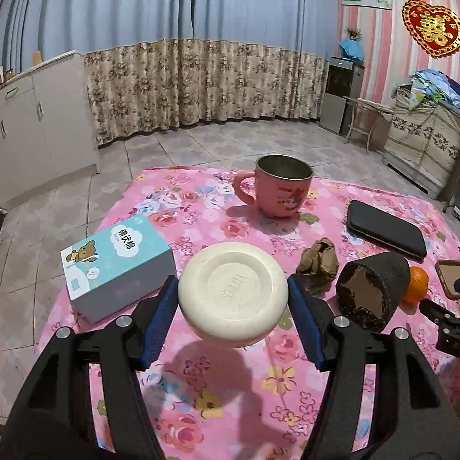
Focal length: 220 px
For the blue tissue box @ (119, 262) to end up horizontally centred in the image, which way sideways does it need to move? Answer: right
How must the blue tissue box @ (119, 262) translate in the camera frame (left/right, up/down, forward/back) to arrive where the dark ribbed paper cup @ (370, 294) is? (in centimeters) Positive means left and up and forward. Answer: -22.3, -2.8, -1.7
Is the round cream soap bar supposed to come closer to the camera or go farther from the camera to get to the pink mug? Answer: farther
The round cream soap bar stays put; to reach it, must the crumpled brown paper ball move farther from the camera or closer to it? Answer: closer
